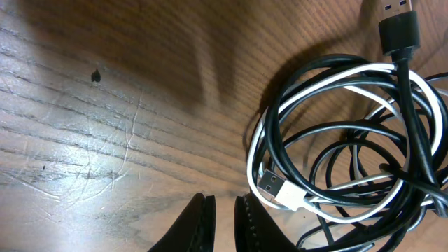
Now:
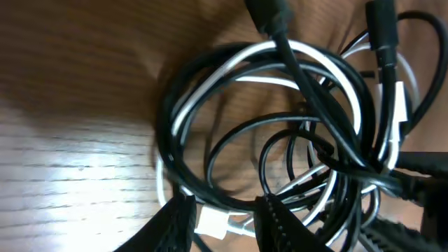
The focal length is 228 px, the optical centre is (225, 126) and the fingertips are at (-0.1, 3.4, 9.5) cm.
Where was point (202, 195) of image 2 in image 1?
[287, 172]
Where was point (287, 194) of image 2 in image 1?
[346, 191]
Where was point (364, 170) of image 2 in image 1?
[432, 185]
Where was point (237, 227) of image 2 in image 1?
[310, 205]
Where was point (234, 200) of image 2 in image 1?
[309, 183]
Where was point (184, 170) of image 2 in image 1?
[281, 147]
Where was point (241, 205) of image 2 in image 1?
[314, 188]
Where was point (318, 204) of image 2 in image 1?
[379, 205]
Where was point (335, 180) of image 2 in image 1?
[399, 189]
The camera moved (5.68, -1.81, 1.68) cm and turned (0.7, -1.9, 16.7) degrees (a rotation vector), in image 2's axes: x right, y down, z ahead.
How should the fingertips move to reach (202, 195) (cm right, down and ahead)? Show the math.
In image 1: (287, 172)
Lens distortion: small
With the camera's turn undone = (287, 172) rotated by (-0.7, 1.9, -16.7) degrees = (306, 154)
Shift in x = 306 - 202 = 104 px
Pixels from centre = 306 - 225 = 81 px
Depth = (focal length * move right - pixels from centre * move ahead) / shift = (228 * 5.68 - 81 * 1.68) / 104 = (1295.04 - 136.08) / 104 = 1158.96 / 104 = 11.1 cm
Right of the camera = (x - centre x) * depth / focal length = (202 - 225) * 11.1 / 228 = -1.1 cm
Down from the camera = (y - centre y) * depth / focal length = (195 - 126) * 11.1 / 228 = 3.4 cm
From the fingertips = (right, down, depth) - fingertips = (-1.1, 3.4, 11.1) - (-0.1, 3.4, 9.5) = (-1.0, 0.0, 1.6) cm
If I closed now, would that point be between the fingertips? maybe
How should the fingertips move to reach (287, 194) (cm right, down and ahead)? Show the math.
In image 1: (346, 191)
Lens distortion: small
With the camera's turn undone = (346, 191) rotated by (-0.7, 1.9, -16.7) degrees = (371, 156)
Shift in x = 371 - 287 = 84 px
Pixels from centre = 371 - 225 = 146 px
Depth = (focal length * move right - pixels from centre * move ahead) / shift = (228 * 5.68 - 146 * 1.68) / 84 = (1295.04 - 245.28) / 84 = 1049.76 / 84 = 12.5 cm
Right of the camera = (x - centre x) * depth / focal length = (287 - 225) * 12.5 / 228 = 3.4 cm
Down from the camera = (y - centre y) * depth / focal length = (194 - 126) * 12.5 / 228 = 3.7 cm
From the fingertips = (right, down, depth) - fingertips = (3.4, 3.7, 12.5) - (-0.1, 3.4, 9.5) = (3.5, 0.3, 3.0) cm
If I closed now, would that point be between the fingertips? no
